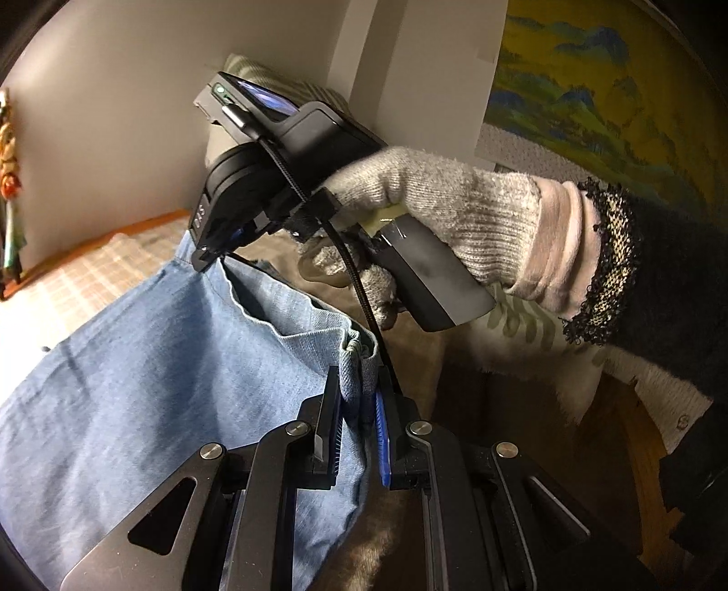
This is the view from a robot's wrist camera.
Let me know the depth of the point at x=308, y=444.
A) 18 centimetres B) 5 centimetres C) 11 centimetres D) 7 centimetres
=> D
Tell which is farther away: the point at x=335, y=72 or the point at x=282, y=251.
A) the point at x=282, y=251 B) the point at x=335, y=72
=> B
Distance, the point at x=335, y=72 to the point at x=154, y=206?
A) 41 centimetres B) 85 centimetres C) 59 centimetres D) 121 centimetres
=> B
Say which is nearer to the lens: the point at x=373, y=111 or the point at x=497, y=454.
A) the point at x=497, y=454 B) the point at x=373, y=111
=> A
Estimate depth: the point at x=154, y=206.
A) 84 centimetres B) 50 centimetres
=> B
